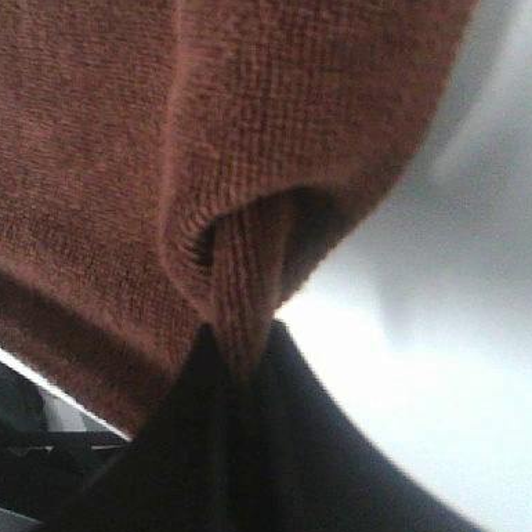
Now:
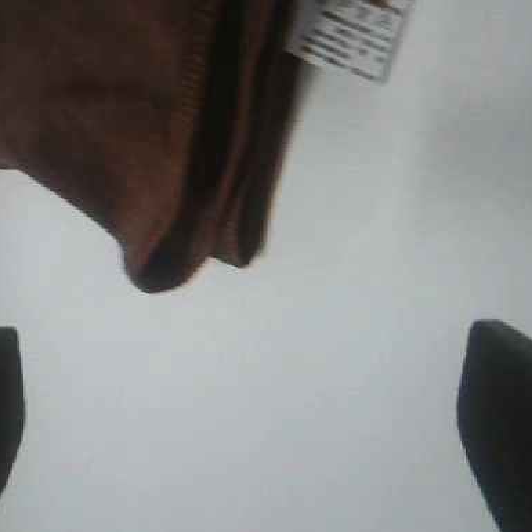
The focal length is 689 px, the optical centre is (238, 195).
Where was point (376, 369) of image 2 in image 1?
out of view
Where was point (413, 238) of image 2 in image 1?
out of view
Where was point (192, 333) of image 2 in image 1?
out of view
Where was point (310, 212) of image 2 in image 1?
out of view
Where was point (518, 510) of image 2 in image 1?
on the gripper
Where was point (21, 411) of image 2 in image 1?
on the gripper
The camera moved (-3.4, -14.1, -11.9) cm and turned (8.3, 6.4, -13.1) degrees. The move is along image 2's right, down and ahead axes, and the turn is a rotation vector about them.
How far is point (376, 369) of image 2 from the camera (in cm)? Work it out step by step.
Same point in image 1: out of view, so can't triangulate
Estimated depth ~ 19.8 cm
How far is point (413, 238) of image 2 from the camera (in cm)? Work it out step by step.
Same point in image 1: out of view, so can't triangulate
Estimated depth ~ 17.8 cm
